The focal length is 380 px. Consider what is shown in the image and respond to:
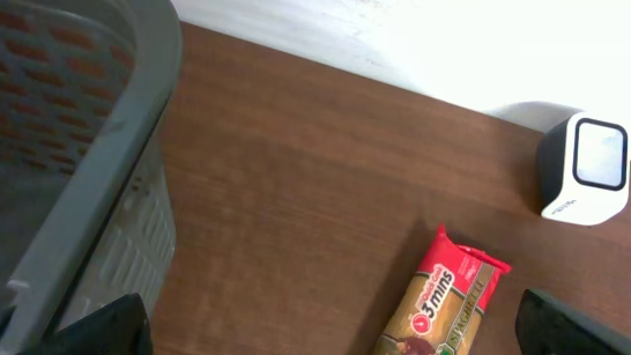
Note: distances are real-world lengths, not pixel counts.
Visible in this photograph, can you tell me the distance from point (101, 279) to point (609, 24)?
0.527m

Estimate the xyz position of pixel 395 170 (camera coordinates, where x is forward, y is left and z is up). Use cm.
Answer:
(49.0, -10.6, 0.9)

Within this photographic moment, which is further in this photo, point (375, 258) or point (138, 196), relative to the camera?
point (375, 258)

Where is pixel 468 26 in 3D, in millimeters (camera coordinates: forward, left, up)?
(442, -185, 183)

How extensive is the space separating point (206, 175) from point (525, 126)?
1.529ft

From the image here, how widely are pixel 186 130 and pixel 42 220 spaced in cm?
17.7

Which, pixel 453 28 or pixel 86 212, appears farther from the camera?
pixel 453 28

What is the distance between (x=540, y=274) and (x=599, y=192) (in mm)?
124

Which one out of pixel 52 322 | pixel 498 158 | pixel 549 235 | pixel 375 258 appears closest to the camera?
pixel 52 322

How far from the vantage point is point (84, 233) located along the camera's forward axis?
13.5cm

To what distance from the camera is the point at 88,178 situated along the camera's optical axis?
0.472ft

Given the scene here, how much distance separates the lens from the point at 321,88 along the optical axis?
0.533 meters

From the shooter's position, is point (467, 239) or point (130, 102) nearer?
point (130, 102)

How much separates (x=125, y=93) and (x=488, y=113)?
52.4 cm

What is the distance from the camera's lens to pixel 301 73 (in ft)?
1.773

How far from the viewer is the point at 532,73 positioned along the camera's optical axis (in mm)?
474

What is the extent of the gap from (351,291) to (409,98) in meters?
0.294

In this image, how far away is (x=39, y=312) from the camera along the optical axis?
0.121 m

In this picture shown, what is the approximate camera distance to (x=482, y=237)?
463 millimetres

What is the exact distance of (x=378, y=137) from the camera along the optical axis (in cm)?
50.9

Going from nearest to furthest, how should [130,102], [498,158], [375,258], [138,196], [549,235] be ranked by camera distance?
[130,102] < [138,196] < [375,258] < [549,235] < [498,158]

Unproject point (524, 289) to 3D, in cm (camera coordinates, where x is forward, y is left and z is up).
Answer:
(44.0, -25.4, -13.7)

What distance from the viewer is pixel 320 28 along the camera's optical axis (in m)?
0.509
